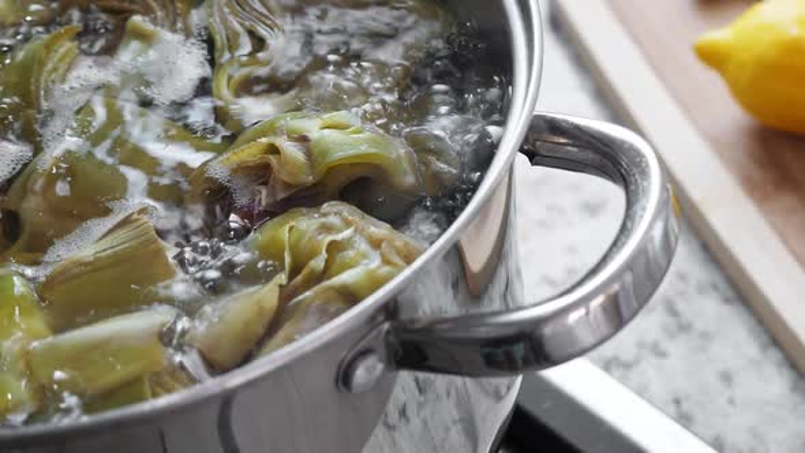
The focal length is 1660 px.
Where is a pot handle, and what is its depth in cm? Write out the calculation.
Location: (569, 307)
Opposite edges: (345, 389), (665, 173)
Apparent size = √((665 - 345)² + (389 - 173)²) = 386 px
Real size ≈ 10.5 cm
Distance = focal length · real size / apparent size = 1660 · 10.5 / 386 = 45.2 cm
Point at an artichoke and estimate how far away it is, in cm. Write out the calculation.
Location: (304, 161)
Opposite edges: (190, 178), (411, 153)
Apparent size = √((411 - 190)² + (178 - 153)²) = 222 px
Real size ≈ 6.9 cm
Distance = focal length · real size / apparent size = 1660 · 6.9 / 222 = 51.6 cm
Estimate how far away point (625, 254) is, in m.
0.455
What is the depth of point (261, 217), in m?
0.516
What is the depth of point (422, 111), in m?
0.554
